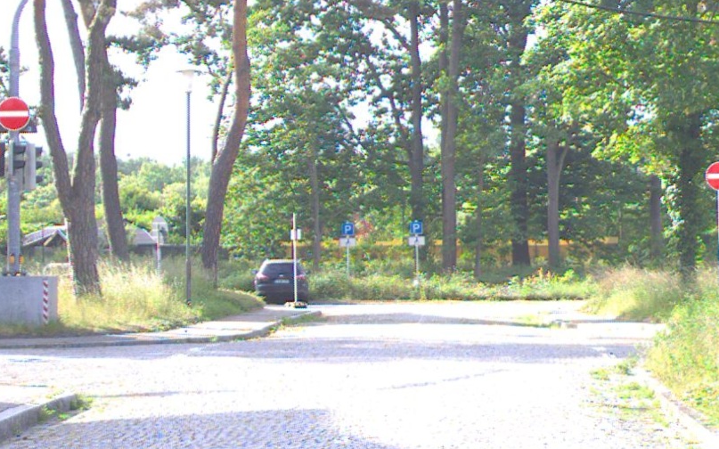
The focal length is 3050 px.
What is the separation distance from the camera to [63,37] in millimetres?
62536

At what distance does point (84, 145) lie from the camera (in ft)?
205

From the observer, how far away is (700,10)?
66153 mm

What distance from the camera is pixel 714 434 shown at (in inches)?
1046
